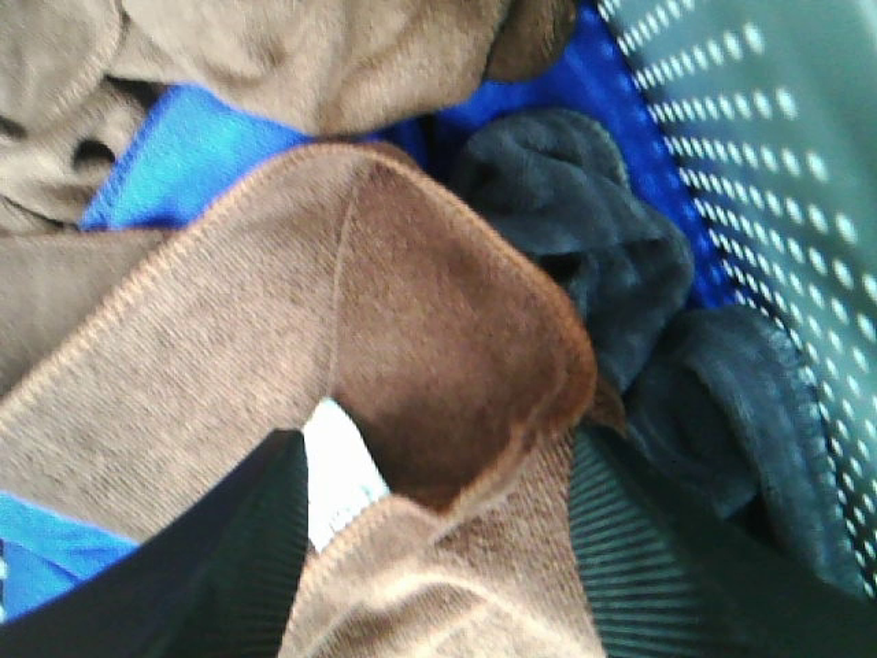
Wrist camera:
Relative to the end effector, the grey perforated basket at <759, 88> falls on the right.
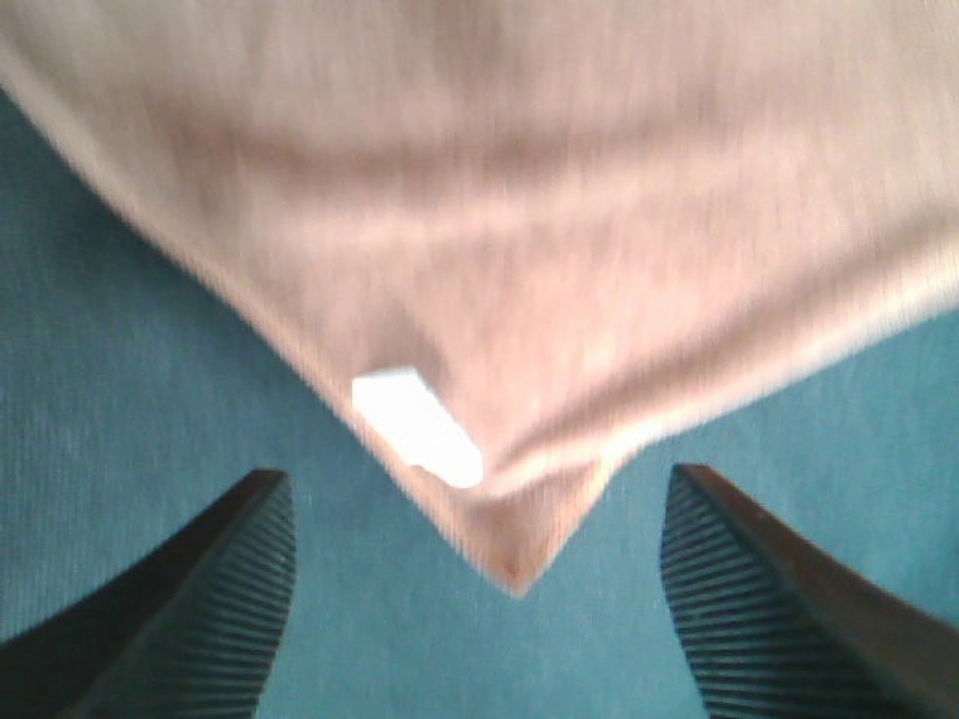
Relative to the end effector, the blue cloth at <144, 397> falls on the left.
